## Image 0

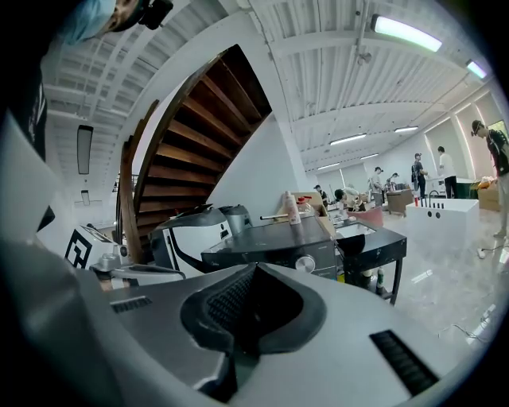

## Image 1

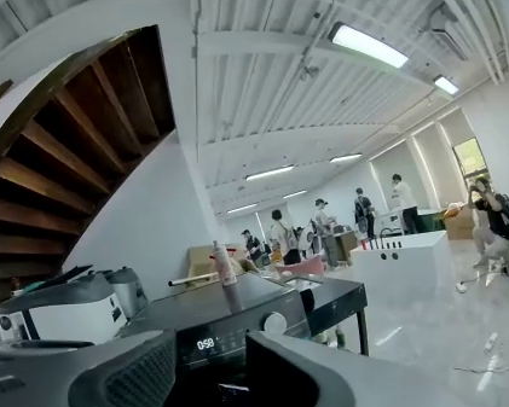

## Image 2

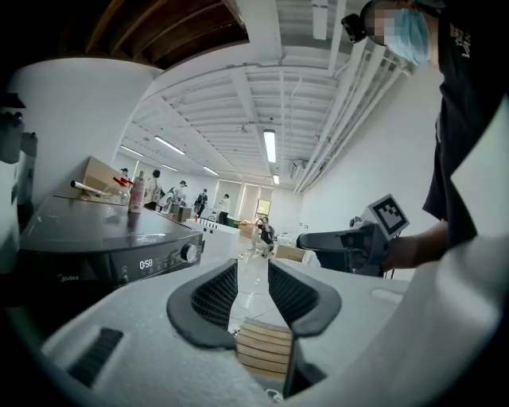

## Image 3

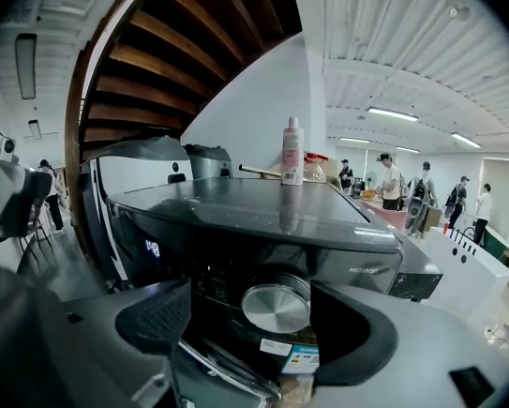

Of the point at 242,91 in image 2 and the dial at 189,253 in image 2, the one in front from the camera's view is the dial at 189,253 in image 2.
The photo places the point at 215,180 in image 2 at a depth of 4.6 meters.
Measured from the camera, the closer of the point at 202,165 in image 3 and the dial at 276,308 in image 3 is the dial at 276,308 in image 3.
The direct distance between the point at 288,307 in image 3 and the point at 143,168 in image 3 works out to 0.7 meters.
